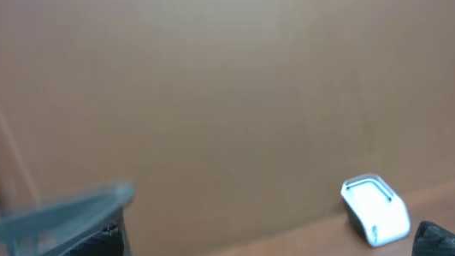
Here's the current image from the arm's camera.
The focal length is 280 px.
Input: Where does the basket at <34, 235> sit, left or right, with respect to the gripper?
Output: Should be left.
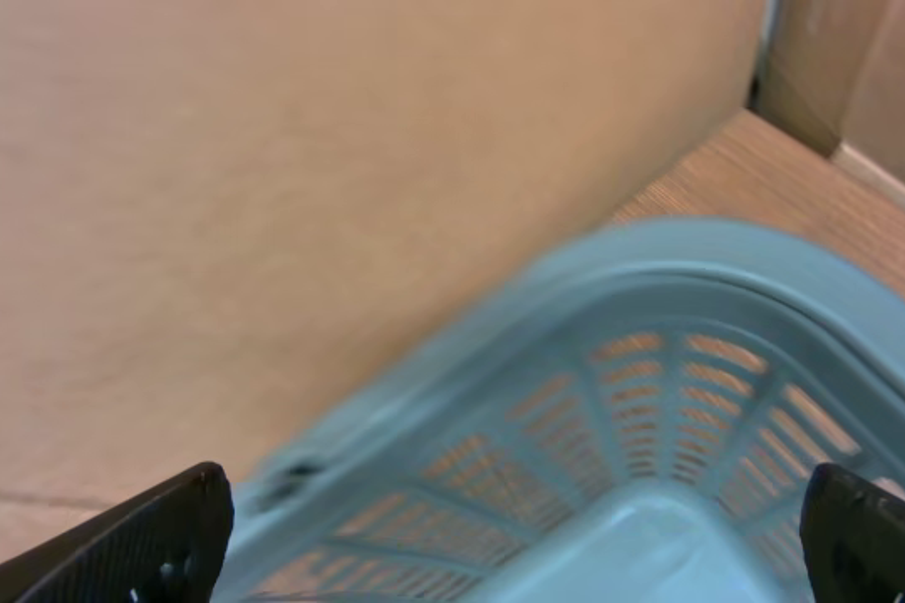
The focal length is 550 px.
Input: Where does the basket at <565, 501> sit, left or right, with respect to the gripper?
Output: Should be right.
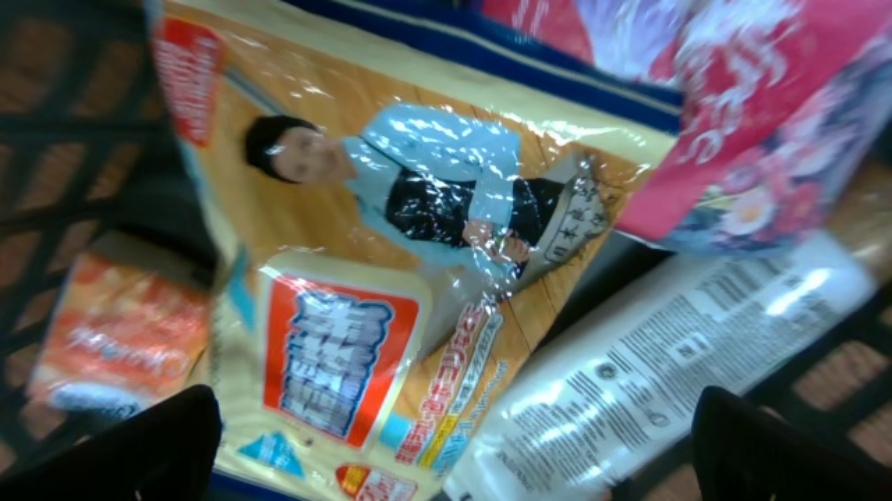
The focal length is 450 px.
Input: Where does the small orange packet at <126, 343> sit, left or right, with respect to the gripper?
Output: Should be left.
